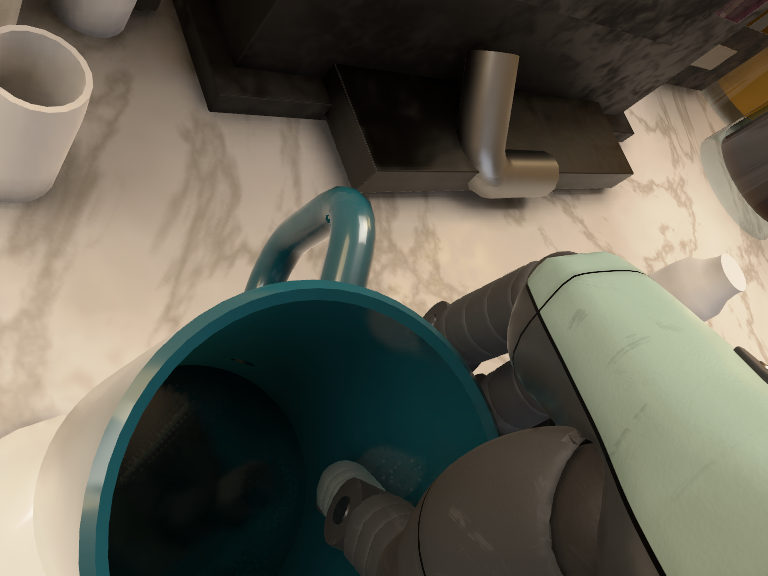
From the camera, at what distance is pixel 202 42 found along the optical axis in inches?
28.22

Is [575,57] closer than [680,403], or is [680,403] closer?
[680,403]

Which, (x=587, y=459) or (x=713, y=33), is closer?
(x=587, y=459)

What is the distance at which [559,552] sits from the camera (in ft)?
0.305

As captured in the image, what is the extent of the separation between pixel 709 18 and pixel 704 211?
1.637ft

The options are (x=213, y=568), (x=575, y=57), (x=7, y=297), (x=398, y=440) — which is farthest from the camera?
(x=575, y=57)

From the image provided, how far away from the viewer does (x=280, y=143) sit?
765 mm

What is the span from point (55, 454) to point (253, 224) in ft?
1.825

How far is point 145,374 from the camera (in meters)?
0.106

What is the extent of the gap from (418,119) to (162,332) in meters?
0.433

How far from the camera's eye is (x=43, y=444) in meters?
0.470

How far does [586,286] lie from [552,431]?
31 mm

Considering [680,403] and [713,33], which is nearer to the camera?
[680,403]

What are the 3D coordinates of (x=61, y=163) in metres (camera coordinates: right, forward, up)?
(-0.269, 0.548, 0.104)

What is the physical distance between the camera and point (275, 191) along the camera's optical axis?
0.731 m

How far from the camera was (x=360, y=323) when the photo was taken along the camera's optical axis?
0.466ft

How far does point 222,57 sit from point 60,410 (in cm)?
41.6

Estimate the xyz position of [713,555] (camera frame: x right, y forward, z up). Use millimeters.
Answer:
(36, 71, -29)

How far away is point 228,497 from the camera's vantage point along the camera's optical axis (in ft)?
0.648

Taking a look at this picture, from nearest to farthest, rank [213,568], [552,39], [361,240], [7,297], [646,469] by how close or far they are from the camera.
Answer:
1. [646,469]
2. [361,240]
3. [213,568]
4. [7,297]
5. [552,39]

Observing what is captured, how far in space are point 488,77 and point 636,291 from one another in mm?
768

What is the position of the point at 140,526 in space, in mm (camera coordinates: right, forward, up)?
(-68, 183, -66)

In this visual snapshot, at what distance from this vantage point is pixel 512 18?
0.833m
